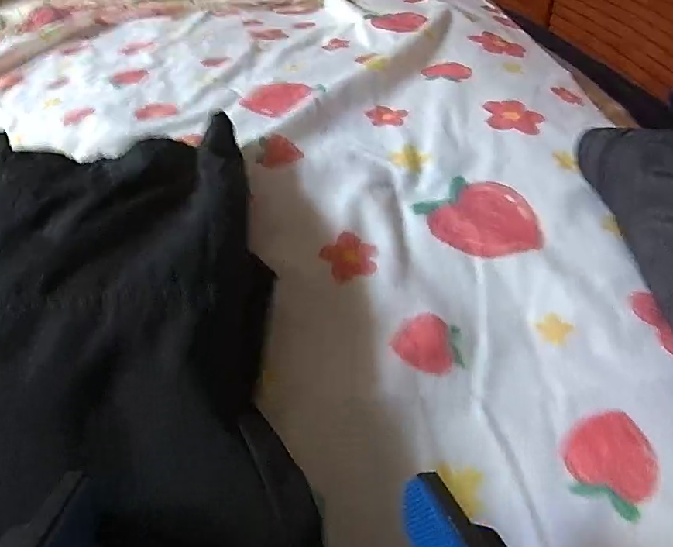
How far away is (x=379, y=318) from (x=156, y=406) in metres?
0.117

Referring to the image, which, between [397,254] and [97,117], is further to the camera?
[97,117]

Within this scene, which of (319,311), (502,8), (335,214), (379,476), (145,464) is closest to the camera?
(145,464)

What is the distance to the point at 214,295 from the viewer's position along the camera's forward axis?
17.3cm

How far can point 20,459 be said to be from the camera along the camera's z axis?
11.0 cm

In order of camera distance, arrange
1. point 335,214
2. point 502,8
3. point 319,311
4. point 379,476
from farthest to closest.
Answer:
point 502,8
point 335,214
point 319,311
point 379,476

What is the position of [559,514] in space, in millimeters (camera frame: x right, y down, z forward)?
(90, 86, 150)

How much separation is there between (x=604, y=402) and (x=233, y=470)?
165 millimetres

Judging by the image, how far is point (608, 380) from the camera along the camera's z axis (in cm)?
19.4

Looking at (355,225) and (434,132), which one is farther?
(434,132)

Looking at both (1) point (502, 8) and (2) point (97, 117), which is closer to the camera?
(2) point (97, 117)

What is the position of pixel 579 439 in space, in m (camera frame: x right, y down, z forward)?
(0.107, 0.064, 0.173)

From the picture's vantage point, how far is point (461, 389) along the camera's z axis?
194 millimetres

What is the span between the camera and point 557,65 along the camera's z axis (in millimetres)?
439

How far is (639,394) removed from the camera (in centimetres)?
18.6

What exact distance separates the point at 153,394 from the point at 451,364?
128 millimetres

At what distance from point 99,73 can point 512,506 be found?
535 mm

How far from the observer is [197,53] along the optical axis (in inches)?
19.03

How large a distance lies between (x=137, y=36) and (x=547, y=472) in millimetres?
658

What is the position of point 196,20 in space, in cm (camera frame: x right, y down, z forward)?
(-18.2, -37.7, 59.8)

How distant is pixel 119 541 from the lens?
104 mm

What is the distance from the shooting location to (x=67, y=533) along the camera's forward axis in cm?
7.7

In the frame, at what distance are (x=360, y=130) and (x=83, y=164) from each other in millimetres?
196
